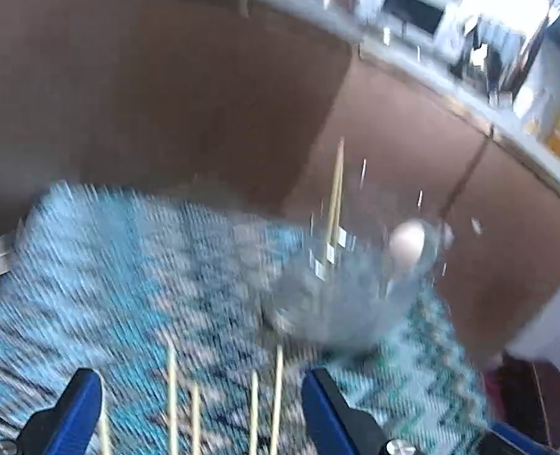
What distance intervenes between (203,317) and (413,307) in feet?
1.083

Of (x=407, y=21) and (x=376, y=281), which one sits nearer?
(x=376, y=281)

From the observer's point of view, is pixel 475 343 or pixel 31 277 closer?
pixel 31 277

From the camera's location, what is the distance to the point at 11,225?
1.201 ft

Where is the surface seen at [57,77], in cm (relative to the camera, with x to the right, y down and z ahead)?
(-21.7, -16.3, 32.2)

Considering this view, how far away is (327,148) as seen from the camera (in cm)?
118.6

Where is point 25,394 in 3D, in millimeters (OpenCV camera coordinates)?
(-184, 121, 214)

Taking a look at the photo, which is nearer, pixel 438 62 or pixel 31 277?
pixel 31 277

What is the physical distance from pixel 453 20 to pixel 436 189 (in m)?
0.812

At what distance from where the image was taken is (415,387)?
403mm

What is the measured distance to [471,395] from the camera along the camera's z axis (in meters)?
0.435

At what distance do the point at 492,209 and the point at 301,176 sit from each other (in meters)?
0.621

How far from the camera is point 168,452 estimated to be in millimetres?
232

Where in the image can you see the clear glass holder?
[339, 283]

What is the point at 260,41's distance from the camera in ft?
2.008

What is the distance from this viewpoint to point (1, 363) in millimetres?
221

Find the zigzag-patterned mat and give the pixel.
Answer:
[109, 290]

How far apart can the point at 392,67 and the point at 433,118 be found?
185mm

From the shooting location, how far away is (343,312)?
1.154ft
